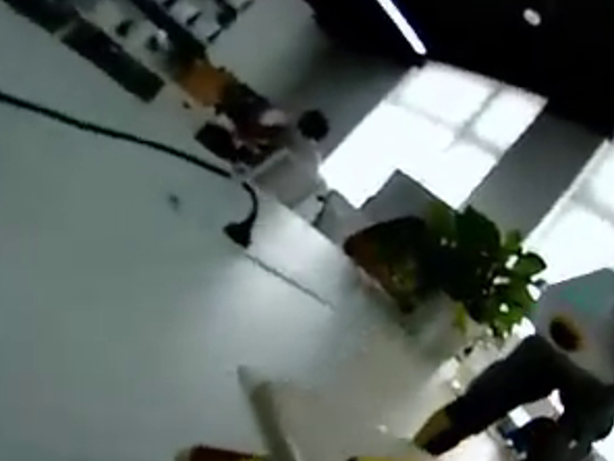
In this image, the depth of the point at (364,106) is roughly 14.3 ft.
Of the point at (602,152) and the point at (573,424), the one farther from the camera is the point at (602,152).
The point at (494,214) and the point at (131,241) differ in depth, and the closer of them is the point at (131,241).
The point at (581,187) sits 8.2 ft from the camera.
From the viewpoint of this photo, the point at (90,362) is 0.5 ft away.
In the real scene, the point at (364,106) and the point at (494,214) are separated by 6.8 ft, point to point.
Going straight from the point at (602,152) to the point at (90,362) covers 10.6 ft.
